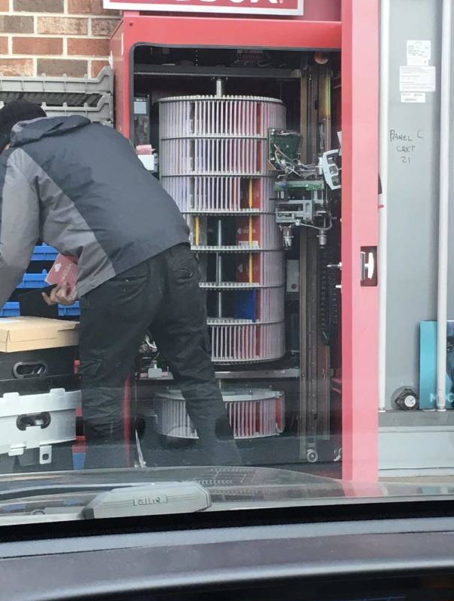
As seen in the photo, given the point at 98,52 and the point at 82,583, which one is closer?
the point at 82,583

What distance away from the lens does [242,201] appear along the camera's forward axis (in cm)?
471

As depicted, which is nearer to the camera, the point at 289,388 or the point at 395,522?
the point at 395,522

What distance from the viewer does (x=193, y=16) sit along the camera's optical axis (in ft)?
15.1

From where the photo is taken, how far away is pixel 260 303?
4797mm

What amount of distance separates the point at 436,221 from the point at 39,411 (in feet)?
7.41

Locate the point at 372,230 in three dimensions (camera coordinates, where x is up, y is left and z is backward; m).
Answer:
(0.30, -0.62, -4.10)

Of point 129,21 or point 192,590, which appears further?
point 129,21

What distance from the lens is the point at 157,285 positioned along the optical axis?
13.2 ft

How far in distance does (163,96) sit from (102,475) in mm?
3067

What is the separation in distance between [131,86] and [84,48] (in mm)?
744

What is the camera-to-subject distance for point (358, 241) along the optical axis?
409 cm

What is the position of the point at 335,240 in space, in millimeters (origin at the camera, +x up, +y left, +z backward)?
(301, -541, -4820)

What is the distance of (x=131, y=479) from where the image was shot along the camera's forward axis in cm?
202

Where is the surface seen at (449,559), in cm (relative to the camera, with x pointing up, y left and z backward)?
(-38, -33, -143)

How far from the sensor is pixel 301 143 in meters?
4.74

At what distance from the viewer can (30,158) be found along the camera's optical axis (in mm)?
3905

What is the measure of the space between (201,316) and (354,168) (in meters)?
0.92

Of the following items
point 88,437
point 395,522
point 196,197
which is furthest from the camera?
point 196,197

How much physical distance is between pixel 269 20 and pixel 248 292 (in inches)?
52.1

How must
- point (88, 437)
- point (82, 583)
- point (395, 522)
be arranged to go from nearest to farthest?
point (82, 583), point (395, 522), point (88, 437)

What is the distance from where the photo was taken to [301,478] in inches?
86.6

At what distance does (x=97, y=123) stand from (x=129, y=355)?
1013 mm
